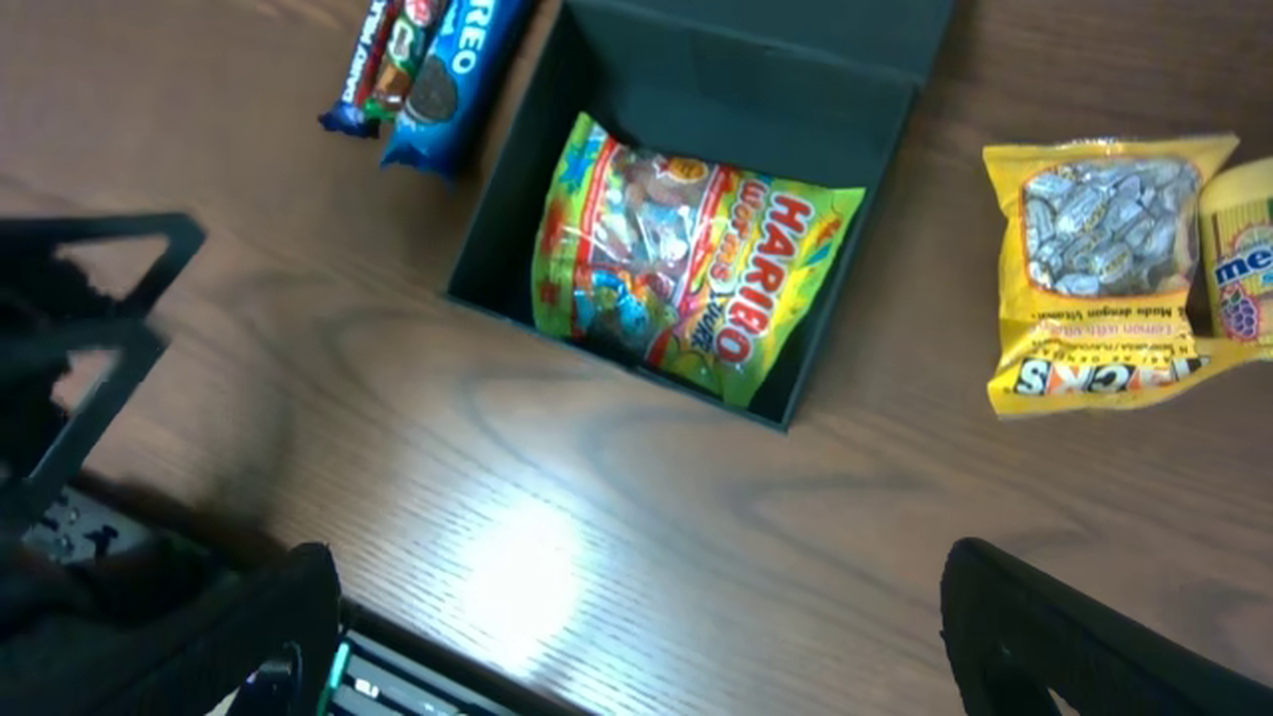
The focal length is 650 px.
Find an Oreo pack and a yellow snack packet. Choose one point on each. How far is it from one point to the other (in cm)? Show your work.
Oreo pack: at (458, 80), depth ≈ 41.0 cm
Yellow snack packet: at (1098, 197), depth ≈ 32.2 cm
Gap across the image ≈ 35.9 cm
Depth gap = 41.0 - 32.2 = 8.8 cm
Total distance = √(gap across the image² + depth gap²) = √(35.9² + 8.8²) = 37.0 cm
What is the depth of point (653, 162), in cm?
39.3
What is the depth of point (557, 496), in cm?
40.8
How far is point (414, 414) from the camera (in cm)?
43.6
